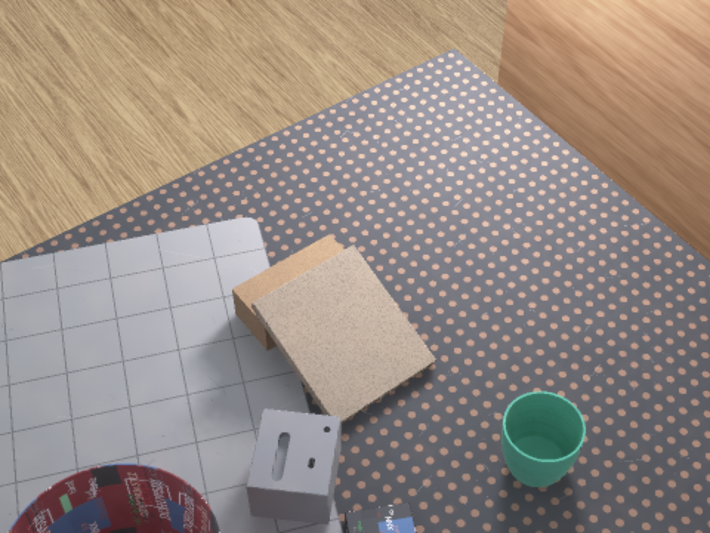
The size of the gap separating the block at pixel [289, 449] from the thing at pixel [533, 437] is 12.3 centimetres.
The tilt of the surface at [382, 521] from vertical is 90°.
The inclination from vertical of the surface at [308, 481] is 90°.
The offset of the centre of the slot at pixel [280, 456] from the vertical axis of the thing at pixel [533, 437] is 19.7 centimetres.
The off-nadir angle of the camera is 40°.
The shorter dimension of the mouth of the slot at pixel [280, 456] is 0.8 centimetres.
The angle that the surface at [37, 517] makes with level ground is 85°.
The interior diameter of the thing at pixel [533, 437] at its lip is 5.8 centimetres.
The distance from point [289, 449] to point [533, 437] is 19.8 centimetres.
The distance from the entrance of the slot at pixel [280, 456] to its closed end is 0.6 centimetres.
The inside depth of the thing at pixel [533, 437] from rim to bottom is 5.0 centimetres.
